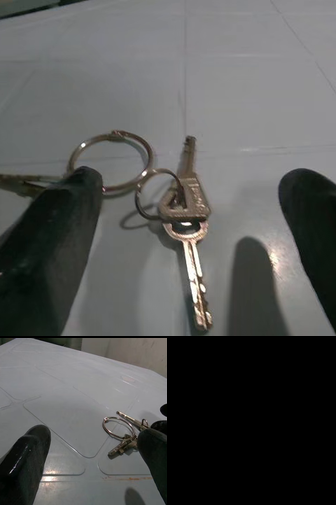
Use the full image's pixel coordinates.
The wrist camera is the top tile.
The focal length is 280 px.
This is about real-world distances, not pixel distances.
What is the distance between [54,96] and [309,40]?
21.9 cm

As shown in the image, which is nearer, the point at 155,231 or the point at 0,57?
the point at 155,231

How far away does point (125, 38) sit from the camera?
23.1cm

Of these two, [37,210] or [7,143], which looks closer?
[37,210]

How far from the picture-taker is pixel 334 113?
17.0cm

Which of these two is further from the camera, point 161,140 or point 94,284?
point 161,140

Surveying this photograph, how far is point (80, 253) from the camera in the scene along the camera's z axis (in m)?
0.084

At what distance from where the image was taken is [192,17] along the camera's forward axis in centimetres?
27.3

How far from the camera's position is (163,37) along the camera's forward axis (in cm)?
23.5

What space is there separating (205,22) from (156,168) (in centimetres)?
19.7

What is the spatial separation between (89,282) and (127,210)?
3.1cm

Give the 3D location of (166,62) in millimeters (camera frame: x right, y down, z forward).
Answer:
(-1, -77, 205)

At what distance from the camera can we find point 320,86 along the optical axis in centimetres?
19.1

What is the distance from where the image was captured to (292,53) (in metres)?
0.226

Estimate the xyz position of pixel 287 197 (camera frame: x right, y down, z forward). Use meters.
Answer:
(0.041, 0.010, 0.096)

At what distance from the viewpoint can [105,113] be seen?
0.160 meters

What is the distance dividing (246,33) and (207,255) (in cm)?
22.0

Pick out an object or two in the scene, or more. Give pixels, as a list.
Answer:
- large ring (110, 159)
- smaller ring (158, 194)
